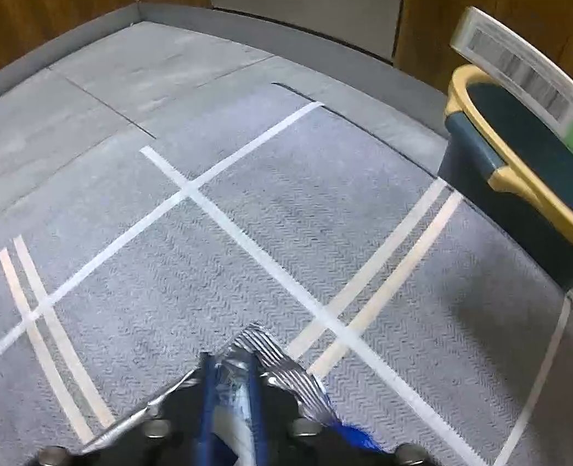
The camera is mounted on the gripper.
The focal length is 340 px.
Compute the depth of the point at <394, 309> in camera coordinates. Measure in m. Round it.
Answer:
0.17 m
From where this photo was taken, how far away is the point at <157, 284>? Measure in m. Round it.
Answer:
0.17 m
Answer this for the image: the point at <436, 183> closer to the camera than the point at <469, 283>?
Answer:
no
How long would a straight line from the point at <394, 309> to the point at <157, 284> be? Measure in m. Round it.
Answer:
0.13 m
